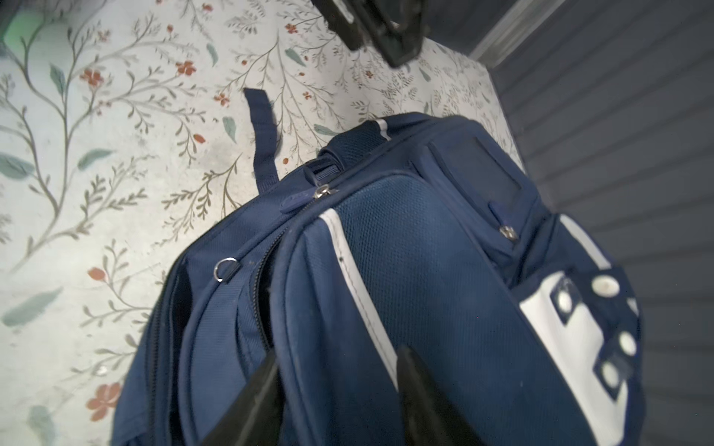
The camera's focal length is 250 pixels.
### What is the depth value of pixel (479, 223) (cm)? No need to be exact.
From the lens, pixel (479, 223) is about 19 centimetres away.

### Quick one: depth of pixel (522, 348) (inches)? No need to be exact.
The camera is separated from pixel (522, 348) by 6 inches.

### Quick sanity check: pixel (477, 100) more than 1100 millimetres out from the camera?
No

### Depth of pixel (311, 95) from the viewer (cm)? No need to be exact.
Pixel (311, 95) is at a depth of 33 centimetres.

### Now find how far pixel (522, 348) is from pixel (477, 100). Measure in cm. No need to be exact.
The Euclidean distance from pixel (477, 100) to pixel (522, 348) measures 49 centimetres.

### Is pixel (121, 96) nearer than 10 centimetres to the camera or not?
No

